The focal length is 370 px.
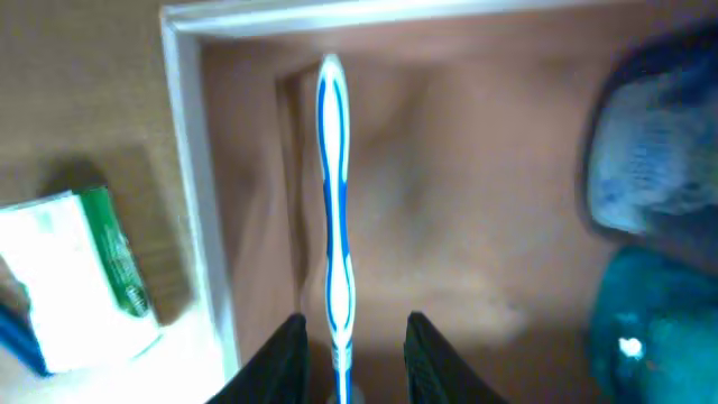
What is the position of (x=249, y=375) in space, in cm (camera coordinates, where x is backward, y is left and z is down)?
(-6.3, 1.9, 3.0)

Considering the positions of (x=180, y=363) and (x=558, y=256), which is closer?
(x=558, y=256)

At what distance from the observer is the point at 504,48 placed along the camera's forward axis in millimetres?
165

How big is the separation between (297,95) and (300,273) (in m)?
0.092

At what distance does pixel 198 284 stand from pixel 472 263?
0.488 feet

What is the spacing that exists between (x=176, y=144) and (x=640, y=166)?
202 millimetres

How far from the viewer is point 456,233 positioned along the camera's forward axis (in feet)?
0.603

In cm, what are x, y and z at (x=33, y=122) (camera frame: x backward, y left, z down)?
(-19.0, 17.3, -4.2)

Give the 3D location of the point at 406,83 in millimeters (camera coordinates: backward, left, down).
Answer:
(-172, -22, -56)

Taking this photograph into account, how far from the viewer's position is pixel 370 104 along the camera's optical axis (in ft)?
0.573

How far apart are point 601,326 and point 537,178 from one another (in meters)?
0.079

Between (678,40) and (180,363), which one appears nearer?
(678,40)

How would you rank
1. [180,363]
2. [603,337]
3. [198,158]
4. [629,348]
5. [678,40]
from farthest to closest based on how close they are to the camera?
1. [180,363]
2. [603,337]
3. [629,348]
4. [678,40]
5. [198,158]

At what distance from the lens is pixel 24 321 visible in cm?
21.2

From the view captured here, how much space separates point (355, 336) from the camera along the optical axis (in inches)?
7.84

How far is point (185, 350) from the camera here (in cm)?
20.9

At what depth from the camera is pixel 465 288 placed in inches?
7.44

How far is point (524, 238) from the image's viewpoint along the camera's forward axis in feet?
0.595

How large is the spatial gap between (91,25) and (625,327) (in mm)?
289

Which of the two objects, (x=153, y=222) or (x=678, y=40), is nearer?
(x=678, y=40)

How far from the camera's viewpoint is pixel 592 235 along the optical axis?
17.7 cm

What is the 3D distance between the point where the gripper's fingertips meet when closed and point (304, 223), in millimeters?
101

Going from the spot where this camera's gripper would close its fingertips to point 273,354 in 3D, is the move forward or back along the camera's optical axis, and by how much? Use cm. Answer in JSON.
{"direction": "back", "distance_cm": 2.4}

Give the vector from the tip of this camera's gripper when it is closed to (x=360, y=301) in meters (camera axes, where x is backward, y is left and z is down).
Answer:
(-0.100, -0.001, 0.019)

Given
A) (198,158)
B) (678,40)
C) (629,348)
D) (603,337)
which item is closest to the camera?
(198,158)

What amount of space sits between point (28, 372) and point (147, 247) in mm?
117

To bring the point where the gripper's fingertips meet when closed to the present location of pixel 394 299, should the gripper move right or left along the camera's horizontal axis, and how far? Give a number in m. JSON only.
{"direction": "right", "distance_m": 0.019}
